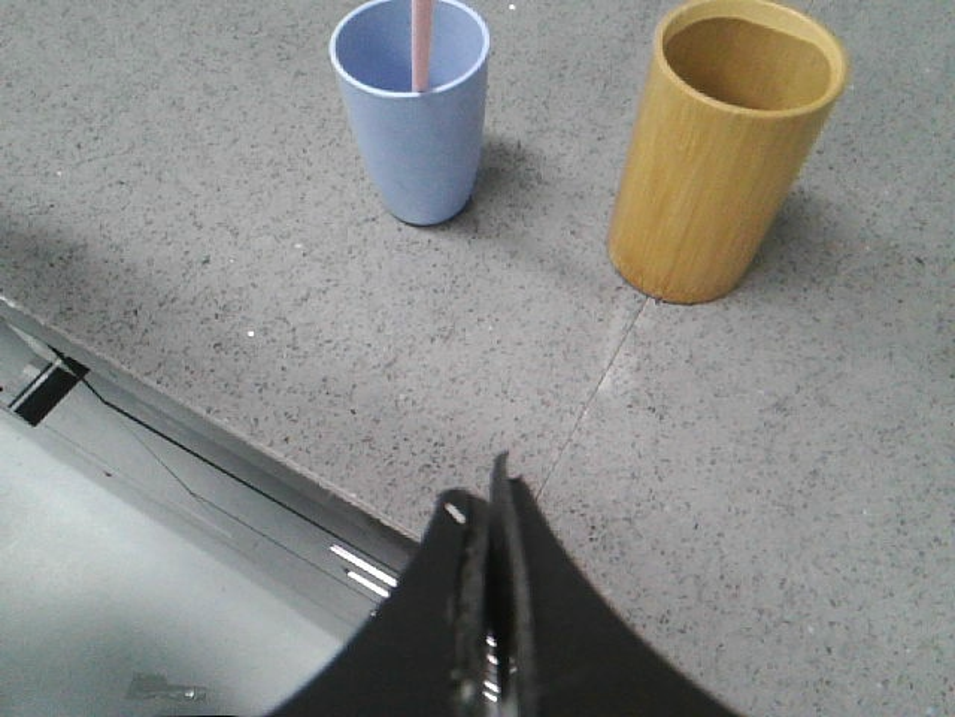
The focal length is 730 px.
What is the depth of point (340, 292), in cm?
41.1
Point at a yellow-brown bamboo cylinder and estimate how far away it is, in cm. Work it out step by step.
Pixel: (748, 73)
Edge pixels: (640, 108), (787, 187)
Span in the image = sqrt((787 - 640)^2 + (187 - 108)^2) = 167 px
Real span: about 7.6 cm
Depth = focal length * real span / span in the image = 730 * 7.6 / 167 = 33.2 cm
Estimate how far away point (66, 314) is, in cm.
40.6
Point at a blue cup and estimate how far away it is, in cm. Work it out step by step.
Pixel: (420, 138)
Edge pixels: (348, 112), (484, 112)
Span in the image = 484 - 348 = 136 px
Real span: about 6.8 cm
Depth = focal length * real span / span in the image = 730 * 6.8 / 136 = 36.5 cm
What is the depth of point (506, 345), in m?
0.392
